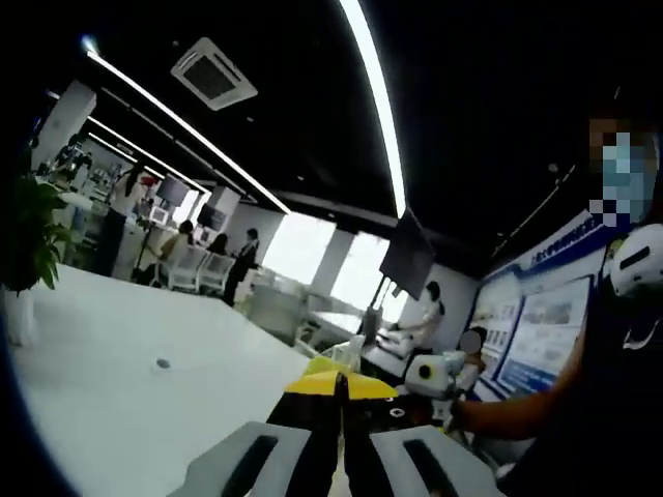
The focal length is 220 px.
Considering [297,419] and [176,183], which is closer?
[297,419]

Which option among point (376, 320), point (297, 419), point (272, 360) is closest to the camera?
point (297, 419)

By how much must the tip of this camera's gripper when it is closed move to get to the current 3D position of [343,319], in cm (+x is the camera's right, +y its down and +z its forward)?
(1.3, 64.2, 280.9)

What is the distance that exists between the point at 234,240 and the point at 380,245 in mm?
3998

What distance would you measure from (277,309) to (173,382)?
132.8 centimetres

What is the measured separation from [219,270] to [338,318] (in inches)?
71.12

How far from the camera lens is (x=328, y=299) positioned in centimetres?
439.5

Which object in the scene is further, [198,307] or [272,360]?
[198,307]

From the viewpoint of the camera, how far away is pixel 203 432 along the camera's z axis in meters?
0.270

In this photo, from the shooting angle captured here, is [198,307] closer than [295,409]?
No

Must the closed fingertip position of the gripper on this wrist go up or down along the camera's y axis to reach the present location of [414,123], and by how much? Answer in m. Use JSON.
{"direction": "up", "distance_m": 1.483}

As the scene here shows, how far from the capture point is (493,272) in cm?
338.7

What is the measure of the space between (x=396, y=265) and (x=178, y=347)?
97.4 centimetres

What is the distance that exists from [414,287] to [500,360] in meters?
1.656

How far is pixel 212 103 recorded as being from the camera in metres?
1.607

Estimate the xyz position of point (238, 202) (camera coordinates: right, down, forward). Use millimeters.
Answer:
(-3182, -2025, 5973)

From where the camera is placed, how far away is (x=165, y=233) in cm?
282.3

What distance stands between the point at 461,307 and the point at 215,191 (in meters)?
6.875

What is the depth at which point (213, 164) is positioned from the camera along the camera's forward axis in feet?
14.092

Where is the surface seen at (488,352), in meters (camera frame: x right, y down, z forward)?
(1.892, 1.091, 2.237)

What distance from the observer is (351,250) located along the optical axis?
16.551 ft

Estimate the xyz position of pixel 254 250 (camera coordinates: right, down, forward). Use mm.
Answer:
(-1461, -305, 3421)

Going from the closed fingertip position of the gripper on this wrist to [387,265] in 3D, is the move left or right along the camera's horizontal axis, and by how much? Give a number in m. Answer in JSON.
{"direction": "right", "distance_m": 0.210}

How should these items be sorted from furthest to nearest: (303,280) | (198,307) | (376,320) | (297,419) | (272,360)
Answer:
1. (303,280)
2. (376,320)
3. (198,307)
4. (272,360)
5. (297,419)

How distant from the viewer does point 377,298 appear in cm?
120.1

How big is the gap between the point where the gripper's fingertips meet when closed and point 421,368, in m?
0.240

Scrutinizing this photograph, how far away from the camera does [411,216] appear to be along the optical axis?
106.2 cm
